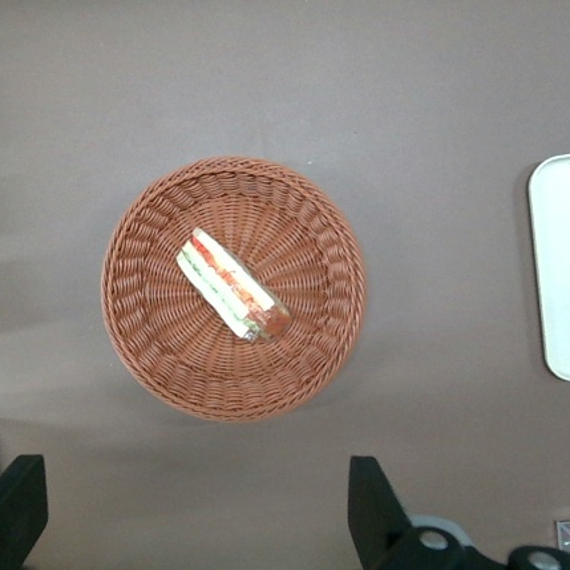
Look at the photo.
(1) In a smallest-to-largest lineup, would putting the basket at (144,320) before the sandwich be a mistake?
Solution: yes
(2) Claim one: the sandwich is bigger than the basket at (144,320). Claim two: the basket at (144,320) is bigger than the sandwich. Which claim is false, claim one or claim two?
Solution: claim one
